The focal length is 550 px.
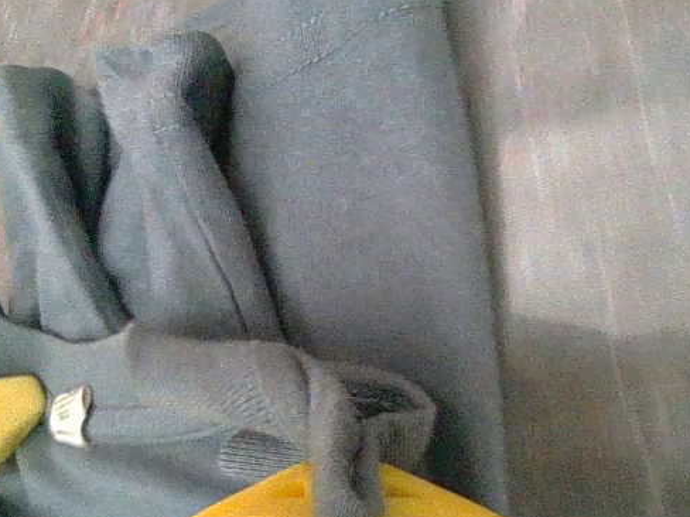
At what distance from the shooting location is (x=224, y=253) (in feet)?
0.418

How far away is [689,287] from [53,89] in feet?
0.594

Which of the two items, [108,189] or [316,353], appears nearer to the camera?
[316,353]

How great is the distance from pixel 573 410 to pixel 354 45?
0.265 ft

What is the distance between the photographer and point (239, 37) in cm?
13.8

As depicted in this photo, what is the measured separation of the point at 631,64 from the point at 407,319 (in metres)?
0.057

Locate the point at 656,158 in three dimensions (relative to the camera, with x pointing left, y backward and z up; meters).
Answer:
(-0.046, -0.081, 0.015)

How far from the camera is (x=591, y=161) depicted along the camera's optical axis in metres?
0.088

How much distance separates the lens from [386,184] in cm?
11.1

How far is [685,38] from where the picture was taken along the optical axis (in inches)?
3.07

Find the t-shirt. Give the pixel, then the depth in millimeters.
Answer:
(345, 205), 117 millimeters

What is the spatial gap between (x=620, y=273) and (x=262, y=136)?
0.083m

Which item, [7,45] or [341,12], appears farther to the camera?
[7,45]

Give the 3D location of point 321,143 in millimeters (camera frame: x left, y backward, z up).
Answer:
(5, -121, 25)

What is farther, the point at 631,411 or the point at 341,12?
the point at 341,12

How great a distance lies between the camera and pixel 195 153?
5.06 inches

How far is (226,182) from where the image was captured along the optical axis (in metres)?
0.132

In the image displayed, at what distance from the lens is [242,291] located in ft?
0.417
